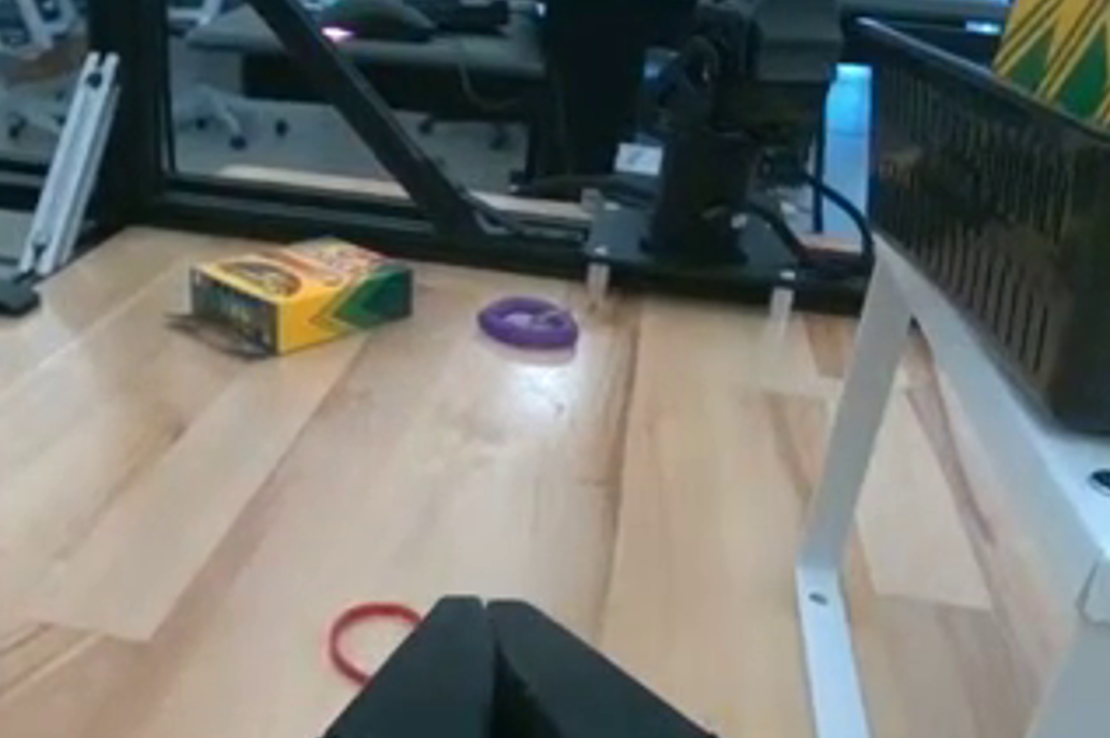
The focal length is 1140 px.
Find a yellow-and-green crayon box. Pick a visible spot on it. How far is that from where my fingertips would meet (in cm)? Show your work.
Where the fingertips would meet: pixel (503, 643), depth: about 10.9 cm
Yellow-and-green crayon box: pixel (299, 295), depth: about 57.2 cm
Ahead = object depth - fingertip depth = 57.2 - 10.9 = 46.3 cm
Right of the fingertips: about -5.7 cm
Down from the fingertips: about -9.5 cm
Total distance = sqrt(ahead^2 + right^2 + down^2) = sqrt(46.3^2 + (-5.7)^2 + (-9.5)^2) = 47.6 cm
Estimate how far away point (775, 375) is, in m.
0.588
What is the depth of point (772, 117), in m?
0.634
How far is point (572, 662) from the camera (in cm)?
9.0
